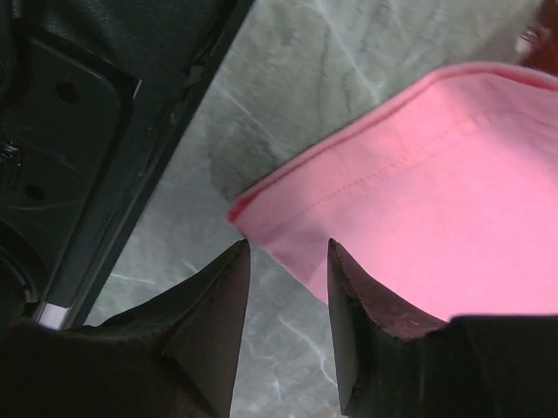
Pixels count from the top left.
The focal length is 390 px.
(1) Is the gap between the camera and the point at (470,223) smaller than 100 mm? Reply YES or NO.
Solution: NO
(2) how far the point at (470,223) from the spot at (73,153)
Give it in millimeters.
Solution: 147 mm
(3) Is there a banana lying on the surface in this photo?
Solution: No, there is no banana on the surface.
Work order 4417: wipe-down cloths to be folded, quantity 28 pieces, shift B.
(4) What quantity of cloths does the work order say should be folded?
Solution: The work order lists 28 pieces to be folded.
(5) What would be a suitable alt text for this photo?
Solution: Two dark gripper fingers reach toward the corner of a pink cloth on a grey marbled surface.
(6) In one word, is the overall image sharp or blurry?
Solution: Blurry
